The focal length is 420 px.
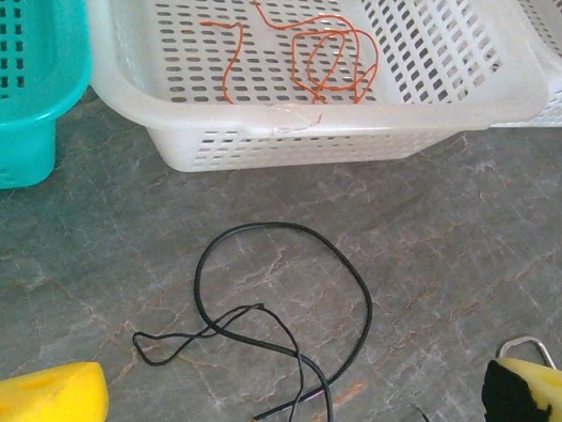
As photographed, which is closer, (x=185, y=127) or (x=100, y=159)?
(x=185, y=127)

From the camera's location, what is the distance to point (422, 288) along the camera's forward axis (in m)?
0.292

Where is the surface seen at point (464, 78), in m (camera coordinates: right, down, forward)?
(0.131, -0.094, 0.300)

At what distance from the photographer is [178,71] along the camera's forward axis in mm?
313

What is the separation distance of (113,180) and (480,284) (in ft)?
0.880

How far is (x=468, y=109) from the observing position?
227 mm

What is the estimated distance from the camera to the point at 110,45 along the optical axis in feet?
0.602

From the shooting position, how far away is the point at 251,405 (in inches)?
9.02

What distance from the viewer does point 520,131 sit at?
15.71 inches

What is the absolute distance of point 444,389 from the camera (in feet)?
0.861

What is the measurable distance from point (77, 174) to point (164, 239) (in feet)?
0.226

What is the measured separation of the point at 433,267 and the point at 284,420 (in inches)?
5.98

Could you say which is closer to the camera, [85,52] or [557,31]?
[85,52]

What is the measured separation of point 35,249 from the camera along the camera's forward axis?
23.7 cm

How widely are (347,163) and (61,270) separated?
20.8 centimetres

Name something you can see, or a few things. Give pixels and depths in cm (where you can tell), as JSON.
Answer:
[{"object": "table", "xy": [504, 247], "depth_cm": 33.0}, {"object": "black cable", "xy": [282, 322]}]

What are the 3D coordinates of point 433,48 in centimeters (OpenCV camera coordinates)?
(11.7, -12.4, 32.4)

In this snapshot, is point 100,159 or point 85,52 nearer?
point 85,52
